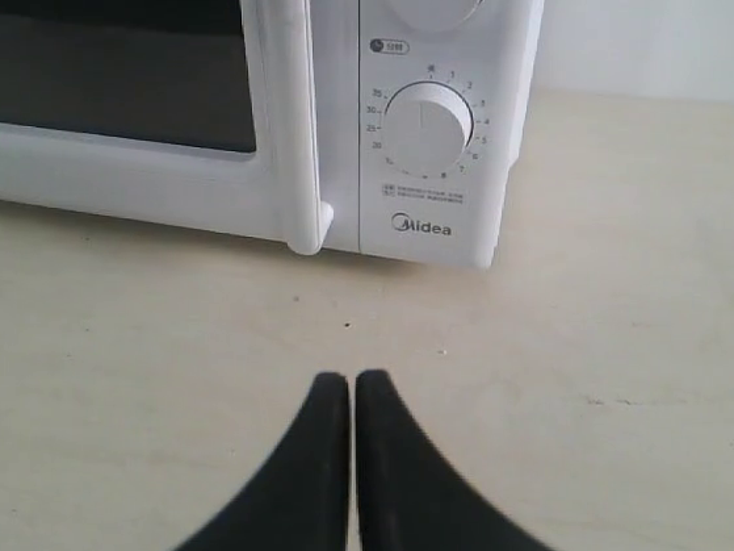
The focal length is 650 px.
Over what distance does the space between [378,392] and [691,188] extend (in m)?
0.461

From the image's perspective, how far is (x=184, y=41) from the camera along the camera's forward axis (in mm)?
349

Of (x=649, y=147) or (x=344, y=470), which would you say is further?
(x=649, y=147)

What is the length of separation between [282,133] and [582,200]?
9.92 inches

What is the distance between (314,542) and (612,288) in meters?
0.369

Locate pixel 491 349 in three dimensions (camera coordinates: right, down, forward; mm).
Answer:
(69, 40, 362)

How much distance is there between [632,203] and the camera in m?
0.475

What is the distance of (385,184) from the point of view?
1.178ft

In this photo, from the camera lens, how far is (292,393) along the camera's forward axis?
1.108 feet

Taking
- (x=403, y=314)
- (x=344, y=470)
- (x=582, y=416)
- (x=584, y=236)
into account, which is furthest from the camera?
(x=584, y=236)

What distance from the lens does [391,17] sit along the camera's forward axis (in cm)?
30.0

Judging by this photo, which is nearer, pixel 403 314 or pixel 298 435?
pixel 298 435

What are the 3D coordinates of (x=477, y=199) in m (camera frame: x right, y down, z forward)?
(0.060, -0.042, 0.352)

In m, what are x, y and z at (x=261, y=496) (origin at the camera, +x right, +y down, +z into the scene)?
(-0.012, 0.026, 0.077)

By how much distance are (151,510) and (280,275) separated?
16.6 centimetres

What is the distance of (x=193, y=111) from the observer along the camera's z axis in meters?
0.378

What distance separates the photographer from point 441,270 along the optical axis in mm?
415

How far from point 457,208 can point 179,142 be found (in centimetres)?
17.8

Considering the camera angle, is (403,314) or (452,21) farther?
(403,314)

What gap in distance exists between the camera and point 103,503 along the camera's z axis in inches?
11.41

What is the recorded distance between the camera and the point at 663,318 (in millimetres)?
381

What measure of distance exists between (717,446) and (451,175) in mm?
181

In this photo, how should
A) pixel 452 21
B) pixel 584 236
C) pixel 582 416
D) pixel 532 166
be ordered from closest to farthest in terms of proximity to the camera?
pixel 452 21 < pixel 582 416 < pixel 584 236 < pixel 532 166
